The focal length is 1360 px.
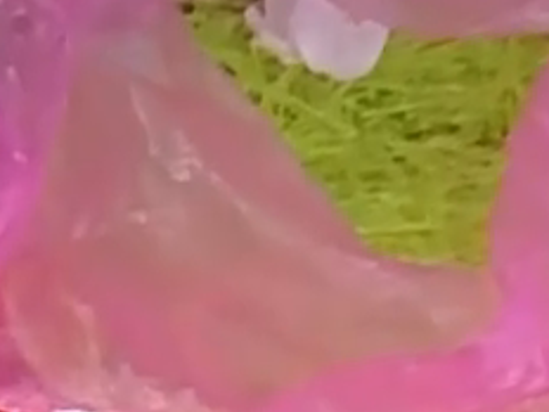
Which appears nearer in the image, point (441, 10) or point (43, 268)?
point (441, 10)

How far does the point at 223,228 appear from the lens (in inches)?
15.96

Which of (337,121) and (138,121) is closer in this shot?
(138,121)

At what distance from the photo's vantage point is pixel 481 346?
1.162 feet

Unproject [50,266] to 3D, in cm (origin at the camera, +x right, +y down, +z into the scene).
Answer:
(-7.1, 1.9, 43.1)

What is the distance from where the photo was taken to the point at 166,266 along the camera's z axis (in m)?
0.419

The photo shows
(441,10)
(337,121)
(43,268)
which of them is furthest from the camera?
(337,121)

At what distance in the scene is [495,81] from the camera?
1.702 ft

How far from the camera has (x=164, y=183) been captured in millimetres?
408

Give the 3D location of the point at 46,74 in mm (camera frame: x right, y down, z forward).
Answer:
(-71, -41, 421)

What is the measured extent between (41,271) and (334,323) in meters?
0.097

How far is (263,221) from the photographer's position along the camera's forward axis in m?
0.399

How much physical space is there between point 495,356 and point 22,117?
16.9 cm

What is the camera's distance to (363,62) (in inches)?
19.61

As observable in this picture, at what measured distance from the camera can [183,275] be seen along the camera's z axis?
421mm

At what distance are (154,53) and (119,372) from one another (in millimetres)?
106

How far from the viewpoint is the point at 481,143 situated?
1.676 feet

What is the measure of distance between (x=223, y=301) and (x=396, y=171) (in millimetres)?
121

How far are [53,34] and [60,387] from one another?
11.9 centimetres

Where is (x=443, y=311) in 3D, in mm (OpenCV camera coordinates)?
(48, 30, 393)

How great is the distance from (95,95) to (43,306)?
75mm

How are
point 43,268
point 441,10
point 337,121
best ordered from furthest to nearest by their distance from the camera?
1. point 337,121
2. point 43,268
3. point 441,10
